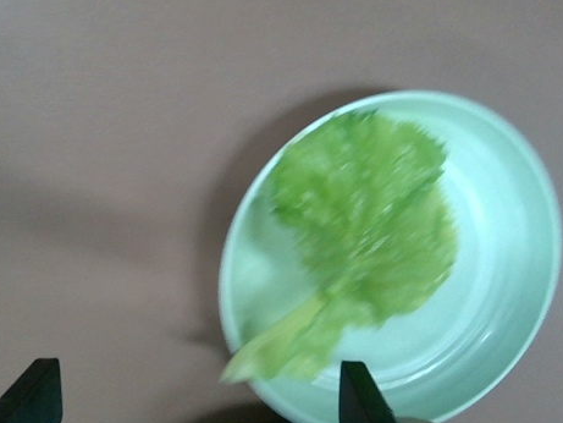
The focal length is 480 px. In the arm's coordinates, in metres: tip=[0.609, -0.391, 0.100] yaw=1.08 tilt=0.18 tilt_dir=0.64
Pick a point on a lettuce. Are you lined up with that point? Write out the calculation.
Lettuce: at (354, 187)
Where the gripper would land: (179, 285)
Gap right in the picture: about 0.092 m
Gap up in the picture: about 0.057 m
Picture right, in the arm's axes = (cos(yaw), sin(yaw)) = (cos(1.08), sin(1.08)) = (0.471, 0.882)
Picture up, in the arm's axes = (-sin(yaw), cos(yaw)) = (-0.882, 0.471)
Move = gap right * picture right + gap up * picture up = 0.092 * (0.471, 0.882) + 0.057 * (-0.882, 0.471) = (-0.007, 0.108) m
Goal = tip + move = (0.609, -0.391) + (-0.007, 0.108) = (0.602, -0.283) m
Length of the move = sqrt((-0.007)^2 + 0.108^2) = 0.108 m
Lined up (within 0.02 m)? 0.108 >= 0.02, so no
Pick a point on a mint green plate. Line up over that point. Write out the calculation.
Mint green plate: at (439, 356)
Where the gripper would land: (179, 285)
Gap right in the picture: about 0.159 m
Gap up in the picture: about -0.053 m
Picture right, in the arm's axes = (cos(yaw), sin(yaw)) = (cos(1.08), sin(1.08)) = (0.471, 0.882)
Picture up, in the arm's axes = (-sin(yaw), cos(yaw)) = (-0.882, 0.471)
Move = gap right * picture right + gap up * picture up = 0.159 * (0.471, 0.882) + (-0.053) * (-0.882, 0.471) = (0.122, 0.115) m
Goal = tip + move = (0.609, -0.391) + (0.122, 0.115) = (0.731, -0.276) m
Length of the move = sqrt(0.122^2 + 0.115^2) = 0.168 m
Lined up to begin with (within 0.02 m)? 0.168 >= 0.02, so no
